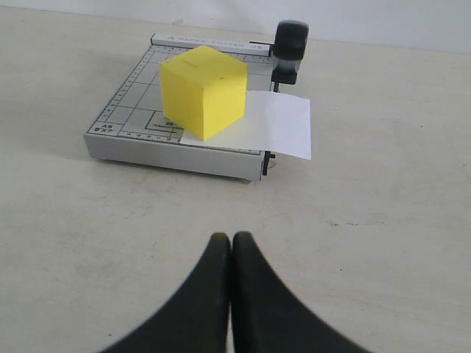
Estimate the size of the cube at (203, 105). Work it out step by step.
Physical size ≈ 9.8 cm
Edge pixels: (203, 45), (203, 139)
Size in the image = 139 - 45 = 94 px
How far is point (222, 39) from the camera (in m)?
0.614
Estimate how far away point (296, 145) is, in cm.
36.3
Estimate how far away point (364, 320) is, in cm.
26.8
